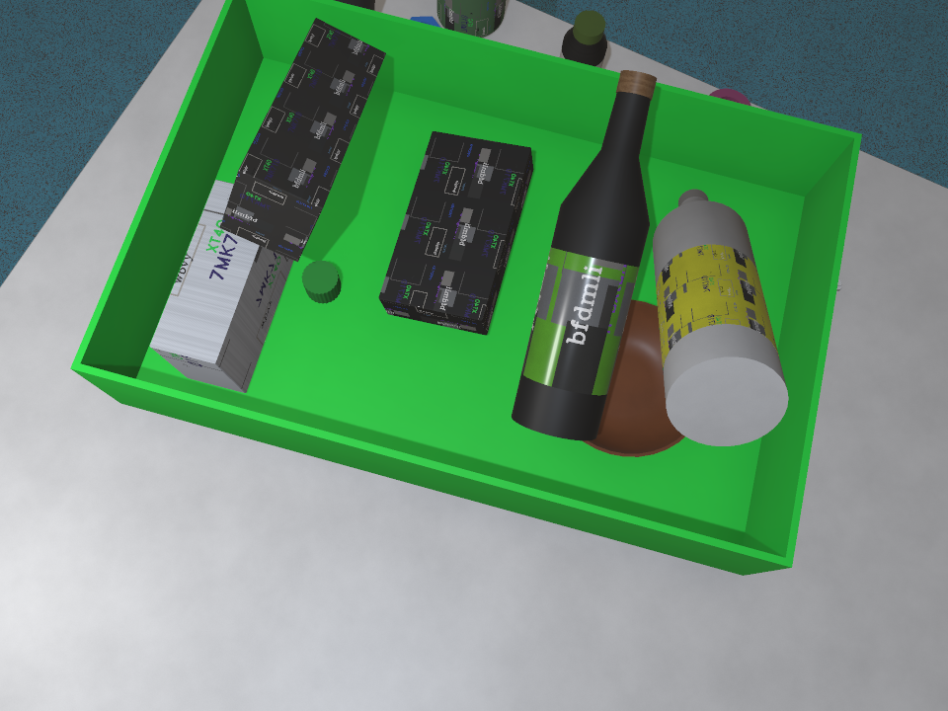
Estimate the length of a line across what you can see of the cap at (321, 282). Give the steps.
True span ≈ 4.0 cm
Edge pixels: (315, 262), (327, 301)
Span in pixels = √((327 − 315)² + (301 − 262)²) = 41 px
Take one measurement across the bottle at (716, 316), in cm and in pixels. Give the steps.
True span ≈ 8.4 cm
Edge pixels: (660, 330), (765, 304)
Span in pixels = √((765 − 660)² + (330 − 304)²) = 108 px
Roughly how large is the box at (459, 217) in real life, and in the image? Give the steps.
True span ≈ 19.0 cm
Edge pixels: (430, 323), (482, 139)
Span in pixels = √((482 − 430)² + (323 − 139)²) = 191 px
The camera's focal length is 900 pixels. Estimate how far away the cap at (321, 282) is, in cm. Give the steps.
Depth = focal length × true span / span in pixels = 900 × 4.0 / 41 = 87.8 cm
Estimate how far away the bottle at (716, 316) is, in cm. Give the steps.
Depth = focal length × true span / span in pixels = 900 × 8.4 / 108 = 70.0 cm
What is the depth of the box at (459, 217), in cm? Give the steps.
Depth = focal length × true span / span in pixels = 900 × 19.0 / 191 = 89.5 cm
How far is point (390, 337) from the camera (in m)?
0.87
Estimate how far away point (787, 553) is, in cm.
70.7
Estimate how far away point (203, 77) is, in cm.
82.0
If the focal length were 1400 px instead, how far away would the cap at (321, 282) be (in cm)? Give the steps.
Depth = focal length × true span / span in pixels = 1400 × 4.0 / 41 = 136.6 cm
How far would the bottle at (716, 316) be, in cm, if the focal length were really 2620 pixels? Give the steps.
Depth = focal length × true span / span in pixels = 2620 × 8.4 / 108 = 203.8 cm
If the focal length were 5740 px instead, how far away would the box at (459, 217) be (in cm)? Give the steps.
Depth = focal length × true span / span in pixels = 5740 × 19.0 / 191 = 571.0 cm
